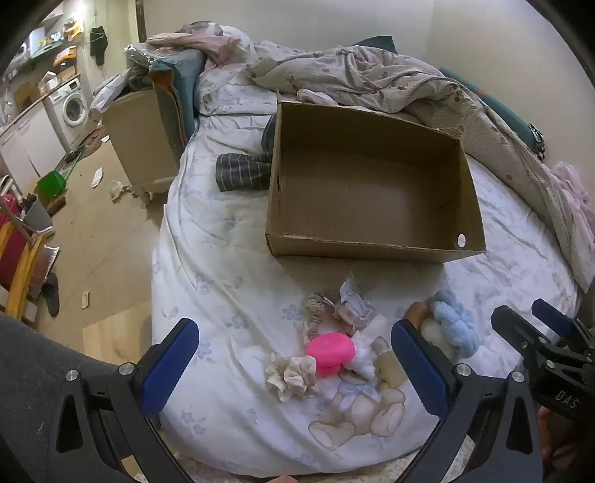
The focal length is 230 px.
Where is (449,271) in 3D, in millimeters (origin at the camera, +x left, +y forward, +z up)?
(-251, 312, -30)

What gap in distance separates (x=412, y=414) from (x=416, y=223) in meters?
0.280

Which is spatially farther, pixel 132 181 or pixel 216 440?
pixel 132 181

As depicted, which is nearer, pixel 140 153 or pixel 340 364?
pixel 340 364

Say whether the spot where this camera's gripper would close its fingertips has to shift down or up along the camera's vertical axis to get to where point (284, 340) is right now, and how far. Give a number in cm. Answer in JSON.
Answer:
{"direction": "down", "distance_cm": 6.2}

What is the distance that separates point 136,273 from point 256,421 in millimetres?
861

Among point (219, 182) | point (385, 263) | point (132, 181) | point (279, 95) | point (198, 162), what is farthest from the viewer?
point (132, 181)

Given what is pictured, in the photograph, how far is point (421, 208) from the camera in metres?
0.338

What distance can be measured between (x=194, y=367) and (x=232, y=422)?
0.243ft

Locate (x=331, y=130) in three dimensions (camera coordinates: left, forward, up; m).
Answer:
(-0.053, 0.296, 0.177)

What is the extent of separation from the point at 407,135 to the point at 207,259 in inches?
13.34

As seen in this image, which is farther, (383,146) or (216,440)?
(383,146)

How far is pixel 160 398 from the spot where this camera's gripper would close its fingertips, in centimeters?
8.7

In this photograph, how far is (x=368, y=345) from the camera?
0.223 metres

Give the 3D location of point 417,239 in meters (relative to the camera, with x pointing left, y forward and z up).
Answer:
(-0.192, 0.324, 0.021)

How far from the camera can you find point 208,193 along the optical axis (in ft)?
1.176

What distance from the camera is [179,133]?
48.1cm

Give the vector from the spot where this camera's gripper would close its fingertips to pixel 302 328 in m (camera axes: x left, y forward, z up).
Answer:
(-0.008, 0.120, -0.051)

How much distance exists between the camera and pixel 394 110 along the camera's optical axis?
0.622m

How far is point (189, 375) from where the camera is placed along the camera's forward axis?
0.208 meters

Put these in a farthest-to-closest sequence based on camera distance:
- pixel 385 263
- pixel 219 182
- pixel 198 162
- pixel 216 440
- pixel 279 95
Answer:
pixel 279 95 → pixel 198 162 → pixel 219 182 → pixel 385 263 → pixel 216 440

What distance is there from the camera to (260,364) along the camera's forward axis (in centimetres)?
22.4

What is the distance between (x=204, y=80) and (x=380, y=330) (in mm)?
700

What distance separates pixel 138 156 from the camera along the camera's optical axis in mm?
715

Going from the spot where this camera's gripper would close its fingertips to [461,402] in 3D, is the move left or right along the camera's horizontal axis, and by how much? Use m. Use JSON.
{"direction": "right", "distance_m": 0.052}

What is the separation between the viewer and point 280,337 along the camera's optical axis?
0.795ft

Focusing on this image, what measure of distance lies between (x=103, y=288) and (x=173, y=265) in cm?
80.4
